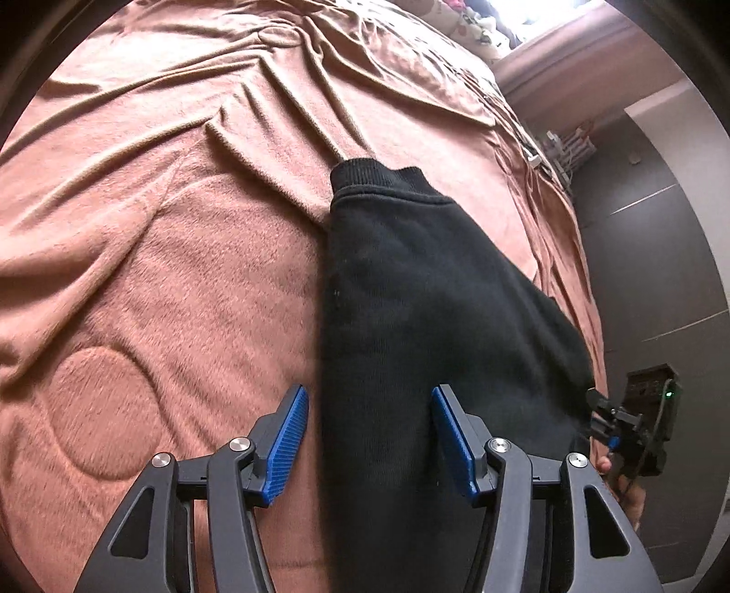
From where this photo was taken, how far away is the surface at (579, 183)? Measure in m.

1.131 m

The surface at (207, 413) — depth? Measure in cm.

9.1 cm

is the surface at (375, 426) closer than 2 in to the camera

No

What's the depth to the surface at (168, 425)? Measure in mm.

81 mm

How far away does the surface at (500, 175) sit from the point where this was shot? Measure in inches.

13.7 in

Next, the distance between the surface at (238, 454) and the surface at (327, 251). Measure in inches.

4.2 in

